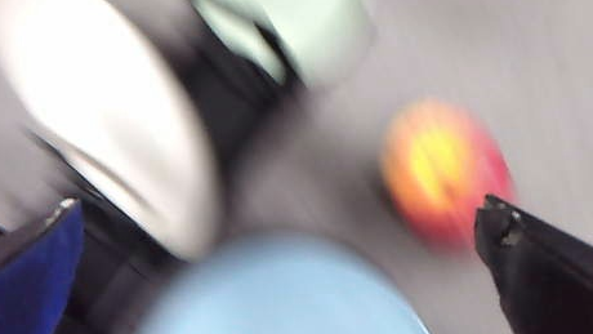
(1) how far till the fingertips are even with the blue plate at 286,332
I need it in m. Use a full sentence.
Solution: Along the tool axis, the blue plate at 286,332 sits beyond the tool tip by 0.188 m.
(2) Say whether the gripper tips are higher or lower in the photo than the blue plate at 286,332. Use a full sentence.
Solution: In the photo, the gripper tips appear higher than the blue plate at 286,332.
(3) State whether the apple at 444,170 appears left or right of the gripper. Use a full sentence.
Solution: Relative to the gripper, the apple at 444,170 is on the right.
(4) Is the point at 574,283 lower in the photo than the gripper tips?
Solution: Yes.
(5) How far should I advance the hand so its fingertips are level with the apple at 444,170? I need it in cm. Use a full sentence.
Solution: The apple at 444,170 lies ahead of the gripper tips, along the gripper axis, by 18.5 cm.
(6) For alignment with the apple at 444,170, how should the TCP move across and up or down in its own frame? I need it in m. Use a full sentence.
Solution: Aligning the claw with the apple at 444,170 in the gripper's own frame takes 0.092 m right and 0.084 m down.
